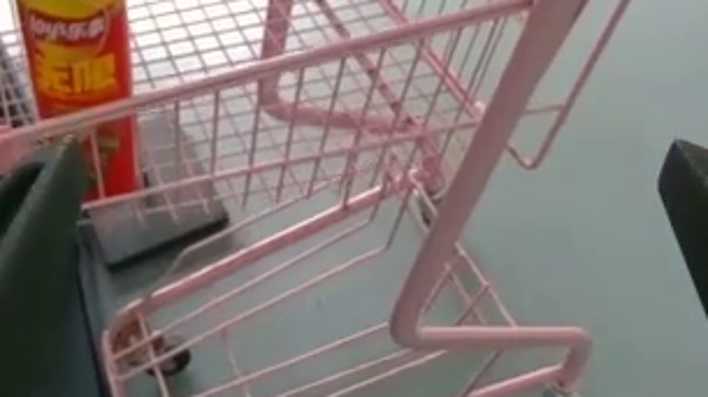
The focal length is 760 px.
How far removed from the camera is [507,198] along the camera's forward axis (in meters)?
1.377

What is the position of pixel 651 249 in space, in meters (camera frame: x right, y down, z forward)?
(0.501, 0.086, 1.324)

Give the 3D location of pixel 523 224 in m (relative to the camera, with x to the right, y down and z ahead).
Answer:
(0.291, 0.044, 1.343)

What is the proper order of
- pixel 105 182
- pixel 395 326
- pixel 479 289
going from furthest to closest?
pixel 479 289 → pixel 395 326 → pixel 105 182

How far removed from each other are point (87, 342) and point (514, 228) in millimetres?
729

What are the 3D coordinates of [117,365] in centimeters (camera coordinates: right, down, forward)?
(-31.7, 22.4, 100.6)

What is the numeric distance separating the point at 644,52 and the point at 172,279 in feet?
3.552

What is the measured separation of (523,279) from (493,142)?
0.762 m

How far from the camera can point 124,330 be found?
104.1 cm

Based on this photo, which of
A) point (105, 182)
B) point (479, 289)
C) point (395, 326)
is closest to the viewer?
point (105, 182)

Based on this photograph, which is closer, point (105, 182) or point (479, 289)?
point (105, 182)

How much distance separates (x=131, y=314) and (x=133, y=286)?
8.12 inches

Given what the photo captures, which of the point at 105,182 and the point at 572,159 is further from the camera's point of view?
the point at 572,159

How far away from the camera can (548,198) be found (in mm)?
1383

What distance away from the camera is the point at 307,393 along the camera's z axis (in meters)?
1.117

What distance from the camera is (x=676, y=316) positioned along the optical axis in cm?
124.3

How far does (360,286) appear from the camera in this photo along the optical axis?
1.243 metres

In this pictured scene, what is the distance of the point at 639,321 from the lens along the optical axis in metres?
1.234

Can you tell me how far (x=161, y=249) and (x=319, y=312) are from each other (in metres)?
0.299

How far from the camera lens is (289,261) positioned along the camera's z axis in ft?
4.148

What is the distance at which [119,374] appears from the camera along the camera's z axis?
0.985 metres

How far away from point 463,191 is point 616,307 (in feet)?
2.470
